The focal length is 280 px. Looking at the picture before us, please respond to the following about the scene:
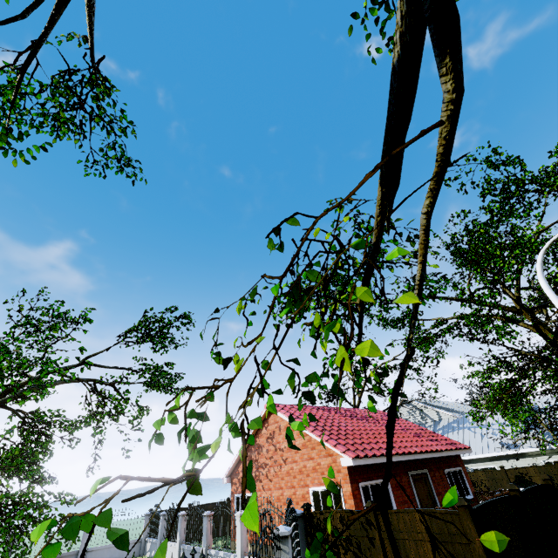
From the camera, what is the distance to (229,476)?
59.2 feet

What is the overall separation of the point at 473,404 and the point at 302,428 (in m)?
18.7

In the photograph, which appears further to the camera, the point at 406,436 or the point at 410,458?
the point at 406,436

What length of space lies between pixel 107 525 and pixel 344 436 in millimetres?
14341

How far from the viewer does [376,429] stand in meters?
15.8

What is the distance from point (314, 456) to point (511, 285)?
10.9 metres

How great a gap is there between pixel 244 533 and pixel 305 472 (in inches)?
135

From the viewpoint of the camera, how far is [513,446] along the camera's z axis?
21.3 metres

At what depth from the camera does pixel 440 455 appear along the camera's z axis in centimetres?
1456

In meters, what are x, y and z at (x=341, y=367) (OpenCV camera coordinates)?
(0.26, 0.37, 1.18)

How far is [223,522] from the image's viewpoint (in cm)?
2266

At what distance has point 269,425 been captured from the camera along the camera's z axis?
16203 millimetres

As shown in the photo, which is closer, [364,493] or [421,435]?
[364,493]

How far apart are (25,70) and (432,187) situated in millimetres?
6352

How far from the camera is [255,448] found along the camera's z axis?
54.6 feet

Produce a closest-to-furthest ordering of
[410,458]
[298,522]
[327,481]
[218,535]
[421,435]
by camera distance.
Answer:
[327,481] → [298,522] → [410,458] → [421,435] → [218,535]

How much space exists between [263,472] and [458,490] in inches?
412

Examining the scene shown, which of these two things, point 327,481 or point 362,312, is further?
point 362,312

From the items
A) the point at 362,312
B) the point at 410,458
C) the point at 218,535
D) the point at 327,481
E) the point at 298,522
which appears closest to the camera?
the point at 327,481

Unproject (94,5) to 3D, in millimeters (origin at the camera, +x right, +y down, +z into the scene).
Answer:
(-2917, -4324, 4414)

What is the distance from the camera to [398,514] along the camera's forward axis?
7074mm

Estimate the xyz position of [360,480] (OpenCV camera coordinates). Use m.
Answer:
(3.37, 8.35, 11.55)

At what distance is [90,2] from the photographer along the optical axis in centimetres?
434
